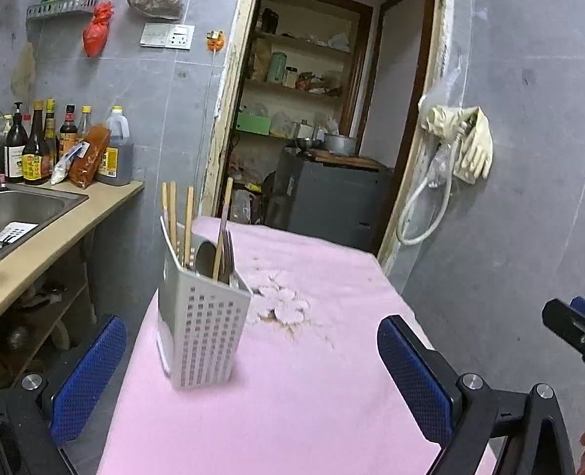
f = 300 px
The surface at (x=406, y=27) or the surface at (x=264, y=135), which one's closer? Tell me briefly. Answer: I'd say the surface at (x=406, y=27).
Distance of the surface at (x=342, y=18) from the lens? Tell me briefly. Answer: Maybe 192 cm.
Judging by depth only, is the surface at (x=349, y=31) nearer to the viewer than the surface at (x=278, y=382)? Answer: no
